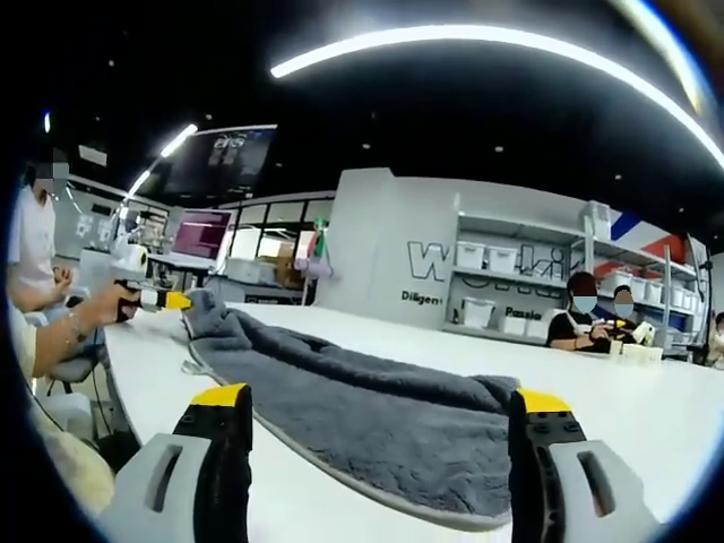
the surface at (184, 266) camera distance - 2.1 ft
the surface at (277, 298) camera distance - 8.8 ft
the surface at (519, 205) camera distance - 8.5 ft
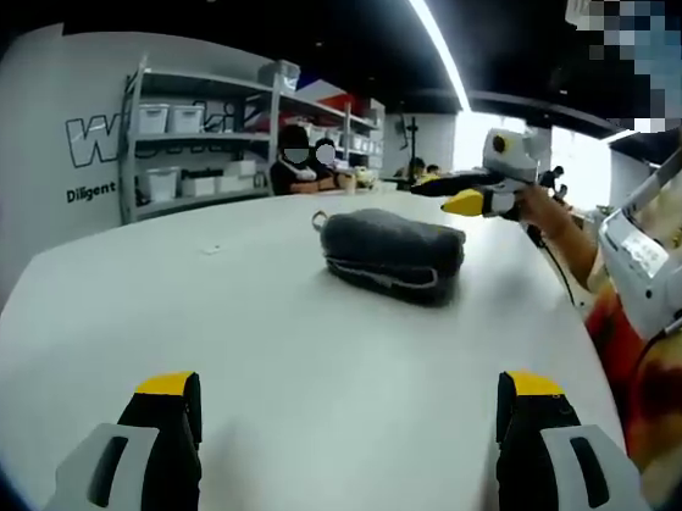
the surface at (443, 93) camera distance - 14.0 ft
the surface at (218, 157) camera distance - 8.6 ft
the surface at (360, 362) camera distance - 0.6 ft
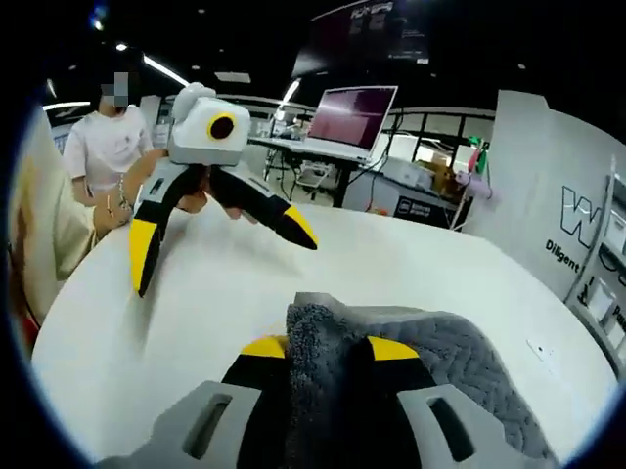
the surface at (212, 341) camera distance - 0.6 ft
the surface at (214, 346) camera distance - 0.6 ft
